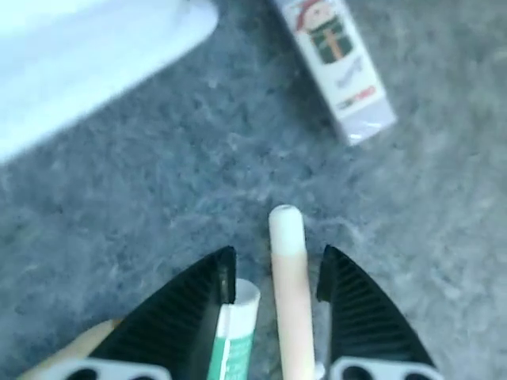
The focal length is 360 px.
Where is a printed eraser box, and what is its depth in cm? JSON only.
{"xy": [337, 66], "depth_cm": 9.8}
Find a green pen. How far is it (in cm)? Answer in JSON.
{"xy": [236, 336], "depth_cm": 11.6}
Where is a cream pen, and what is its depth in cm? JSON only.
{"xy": [289, 317], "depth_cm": 12.1}
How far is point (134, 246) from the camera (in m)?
0.123
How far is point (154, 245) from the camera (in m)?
0.123
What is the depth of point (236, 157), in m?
0.118
